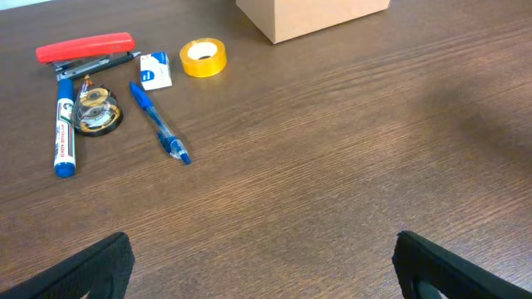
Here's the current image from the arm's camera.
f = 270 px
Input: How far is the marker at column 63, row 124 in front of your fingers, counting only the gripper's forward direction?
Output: 17.7 cm
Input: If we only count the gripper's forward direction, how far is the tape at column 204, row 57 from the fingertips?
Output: 26.5 cm
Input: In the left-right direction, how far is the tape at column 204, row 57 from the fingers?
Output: Left 7.4 cm
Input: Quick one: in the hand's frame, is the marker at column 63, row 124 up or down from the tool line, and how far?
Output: Down 2.2 cm
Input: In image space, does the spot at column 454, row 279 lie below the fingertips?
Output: Yes
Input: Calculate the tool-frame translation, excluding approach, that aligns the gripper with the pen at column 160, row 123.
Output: Left 10.7 cm, down 2.3 cm
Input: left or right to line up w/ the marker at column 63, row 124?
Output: Left
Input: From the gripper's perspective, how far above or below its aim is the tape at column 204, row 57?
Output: Up 3.0 cm
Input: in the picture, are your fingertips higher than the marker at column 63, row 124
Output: No
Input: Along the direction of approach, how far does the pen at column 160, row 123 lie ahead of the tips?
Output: 18.5 cm
